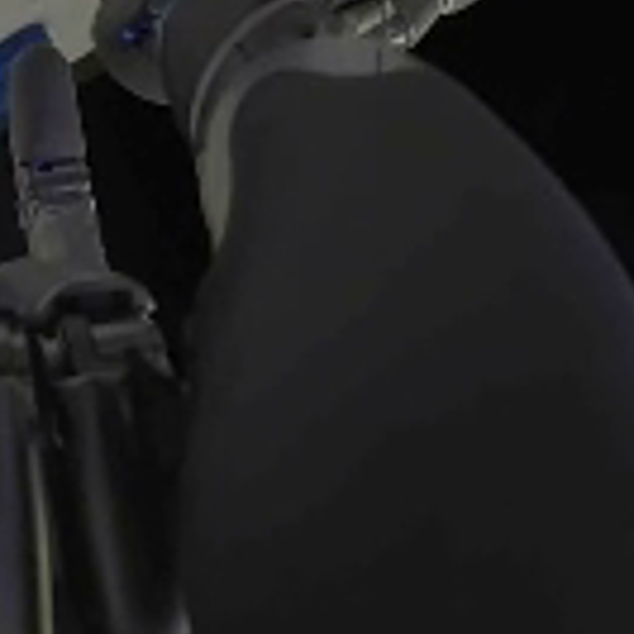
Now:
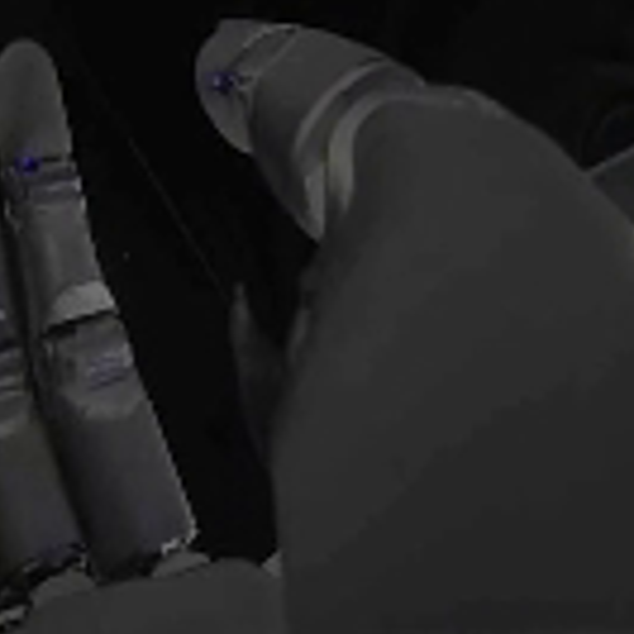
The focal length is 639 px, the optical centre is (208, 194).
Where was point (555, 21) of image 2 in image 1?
out of view
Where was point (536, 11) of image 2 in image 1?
out of view
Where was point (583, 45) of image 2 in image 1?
out of view
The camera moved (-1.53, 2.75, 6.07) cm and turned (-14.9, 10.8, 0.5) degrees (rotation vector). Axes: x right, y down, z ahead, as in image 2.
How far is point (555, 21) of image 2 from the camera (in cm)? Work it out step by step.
In image 1: out of view, so can't triangulate
Estimated depth ≈ 107.5 cm
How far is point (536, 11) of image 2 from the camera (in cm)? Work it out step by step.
In image 1: out of view, so can't triangulate
Estimated depth ≈ 104.0 cm
